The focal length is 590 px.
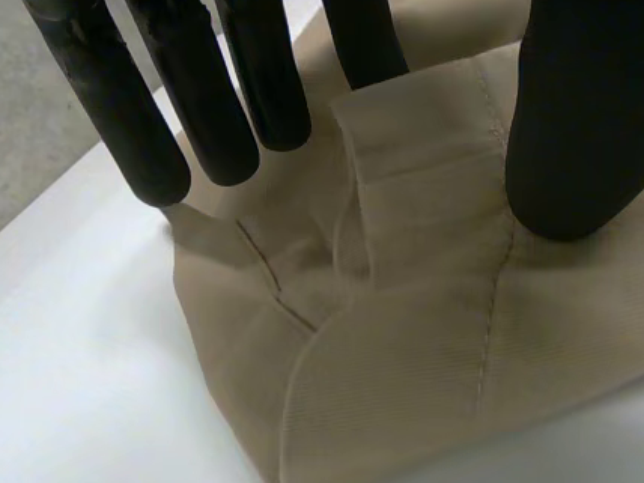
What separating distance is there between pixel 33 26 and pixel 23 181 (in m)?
0.126

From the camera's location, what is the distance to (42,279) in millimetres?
372

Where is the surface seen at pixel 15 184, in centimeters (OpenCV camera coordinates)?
(-25.1, -4.7, 48.5)

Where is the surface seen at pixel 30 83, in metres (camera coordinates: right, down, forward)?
(-0.238, -0.129, 0.480)

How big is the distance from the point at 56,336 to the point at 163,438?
0.395 feet

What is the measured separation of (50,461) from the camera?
0.255 meters

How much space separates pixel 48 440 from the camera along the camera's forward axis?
26.4cm

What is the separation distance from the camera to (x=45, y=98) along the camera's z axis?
48.8 cm

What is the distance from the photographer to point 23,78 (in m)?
0.476

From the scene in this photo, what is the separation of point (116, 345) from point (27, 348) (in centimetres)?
7.4

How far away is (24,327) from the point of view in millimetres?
341

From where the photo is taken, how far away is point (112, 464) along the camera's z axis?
23.5cm

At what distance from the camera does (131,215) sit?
372mm

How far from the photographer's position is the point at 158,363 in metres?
0.262

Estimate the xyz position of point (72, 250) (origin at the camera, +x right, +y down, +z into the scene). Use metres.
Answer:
(-0.158, 0.006, 0.378)
